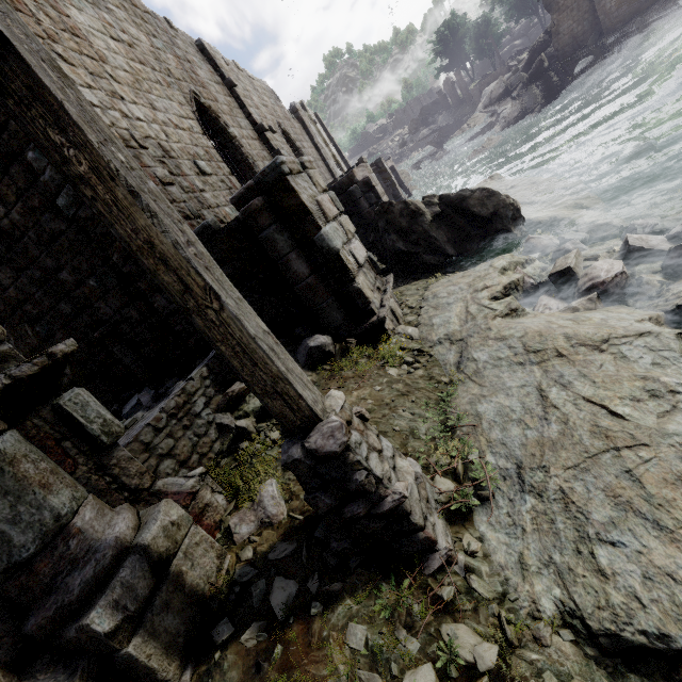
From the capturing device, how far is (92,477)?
298cm

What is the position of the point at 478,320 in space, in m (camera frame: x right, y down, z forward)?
(2.32, -0.35, 5.74)

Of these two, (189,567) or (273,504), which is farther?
(273,504)

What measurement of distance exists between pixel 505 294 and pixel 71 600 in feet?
22.5

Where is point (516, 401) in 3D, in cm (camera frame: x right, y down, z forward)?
(193, 66, 376)

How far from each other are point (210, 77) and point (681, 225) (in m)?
14.0

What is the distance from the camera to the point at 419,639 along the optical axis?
2.21 metres

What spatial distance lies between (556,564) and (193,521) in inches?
114

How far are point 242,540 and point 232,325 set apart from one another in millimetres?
2269

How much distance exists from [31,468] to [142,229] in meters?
1.87

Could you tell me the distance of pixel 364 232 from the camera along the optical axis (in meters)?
14.1

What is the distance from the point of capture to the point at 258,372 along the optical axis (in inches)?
91.9

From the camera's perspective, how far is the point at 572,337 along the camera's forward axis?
4.06 meters

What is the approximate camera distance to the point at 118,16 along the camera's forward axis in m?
8.52

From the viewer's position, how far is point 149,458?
12.8ft

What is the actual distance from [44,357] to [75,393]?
0.43 m

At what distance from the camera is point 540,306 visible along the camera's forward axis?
19.0 ft

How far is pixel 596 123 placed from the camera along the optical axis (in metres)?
18.0

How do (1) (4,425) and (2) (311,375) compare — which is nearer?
(1) (4,425)

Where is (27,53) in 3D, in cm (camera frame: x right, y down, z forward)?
(-160, -146, 173)

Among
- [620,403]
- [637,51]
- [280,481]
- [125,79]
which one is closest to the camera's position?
[620,403]

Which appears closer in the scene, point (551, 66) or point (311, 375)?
point (311, 375)

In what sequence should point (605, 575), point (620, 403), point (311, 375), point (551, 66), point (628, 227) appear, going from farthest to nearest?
point (551, 66)
point (628, 227)
point (311, 375)
point (620, 403)
point (605, 575)
